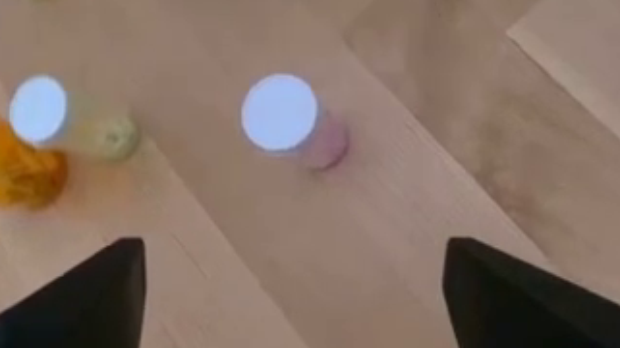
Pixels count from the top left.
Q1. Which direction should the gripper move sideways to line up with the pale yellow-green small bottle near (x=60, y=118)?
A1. left

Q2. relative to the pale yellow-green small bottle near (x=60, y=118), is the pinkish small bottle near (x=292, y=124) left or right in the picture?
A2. right

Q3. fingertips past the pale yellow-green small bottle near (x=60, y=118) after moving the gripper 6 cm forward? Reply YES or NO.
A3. NO.

